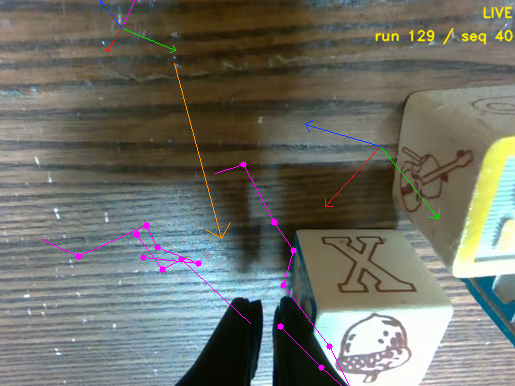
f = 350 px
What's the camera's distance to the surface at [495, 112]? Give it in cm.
Around 6.5 cm.

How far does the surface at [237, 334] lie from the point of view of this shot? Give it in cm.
Around 7.0 cm.

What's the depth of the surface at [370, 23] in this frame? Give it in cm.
Around 7.5 cm.

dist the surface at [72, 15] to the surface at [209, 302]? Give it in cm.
Around 8.6 cm.

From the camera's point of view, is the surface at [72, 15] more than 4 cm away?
Yep.

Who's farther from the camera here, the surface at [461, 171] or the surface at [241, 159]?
The surface at [241, 159].

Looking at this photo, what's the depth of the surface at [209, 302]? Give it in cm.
Around 11.2 cm.

